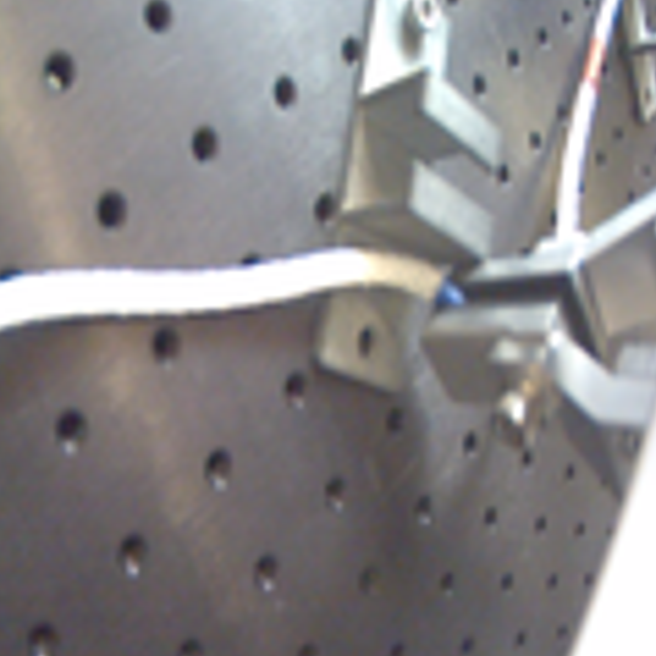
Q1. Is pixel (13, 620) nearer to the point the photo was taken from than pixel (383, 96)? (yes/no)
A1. Yes

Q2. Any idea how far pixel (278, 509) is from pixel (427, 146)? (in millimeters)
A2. 77mm

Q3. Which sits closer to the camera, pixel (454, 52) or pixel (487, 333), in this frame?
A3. Pixel (487, 333)

